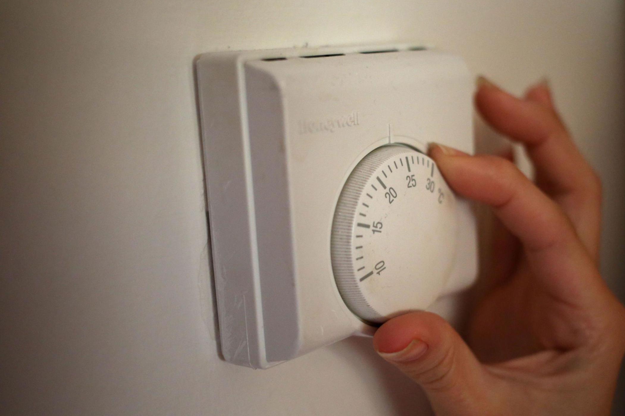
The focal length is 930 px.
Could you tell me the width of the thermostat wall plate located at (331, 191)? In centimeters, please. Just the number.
9.1

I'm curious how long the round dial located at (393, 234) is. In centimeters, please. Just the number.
5.3

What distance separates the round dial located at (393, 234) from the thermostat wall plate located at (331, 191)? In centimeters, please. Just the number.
2.4

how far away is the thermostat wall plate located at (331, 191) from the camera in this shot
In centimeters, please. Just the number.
26.1

